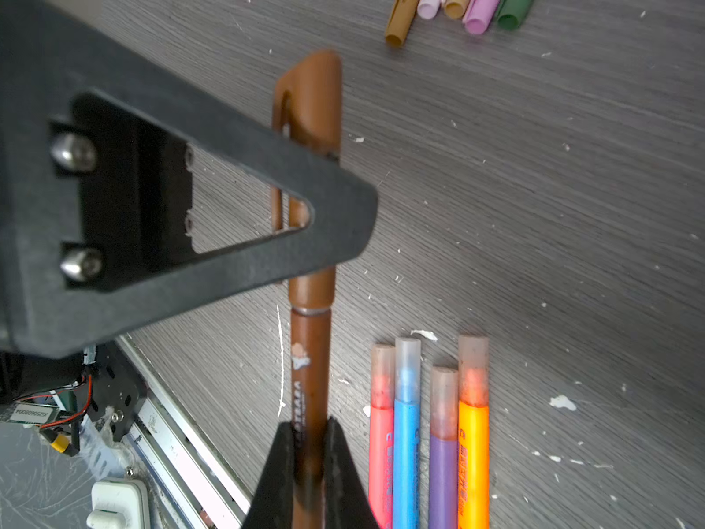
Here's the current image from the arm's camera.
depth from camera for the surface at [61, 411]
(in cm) 25.7 cm
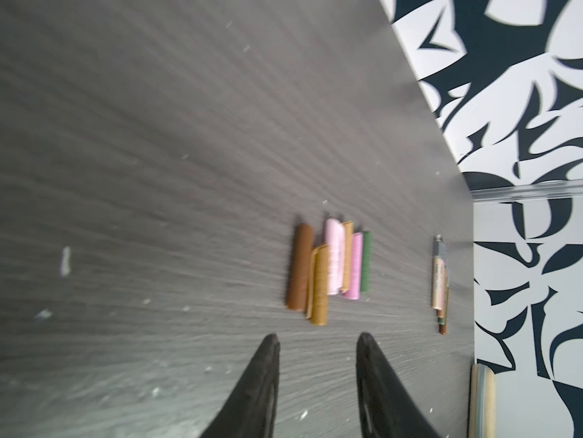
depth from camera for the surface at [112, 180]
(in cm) 11.0 cm
